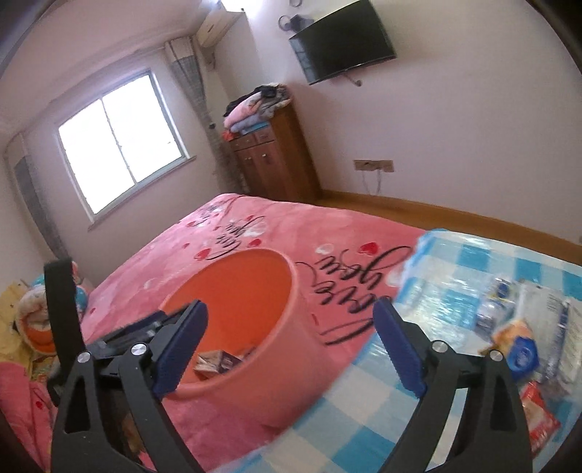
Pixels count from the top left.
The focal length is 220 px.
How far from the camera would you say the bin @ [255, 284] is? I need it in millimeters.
Estimated at 324 mm.
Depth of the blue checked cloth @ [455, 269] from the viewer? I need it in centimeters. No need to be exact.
Somewhere near 29 cm.
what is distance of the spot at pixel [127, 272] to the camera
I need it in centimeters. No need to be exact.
Close to 114 cm.
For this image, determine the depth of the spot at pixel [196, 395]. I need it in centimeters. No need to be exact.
About 14 cm from the camera.
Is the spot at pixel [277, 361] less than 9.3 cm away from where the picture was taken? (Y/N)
N
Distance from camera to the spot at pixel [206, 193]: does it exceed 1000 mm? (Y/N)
Y
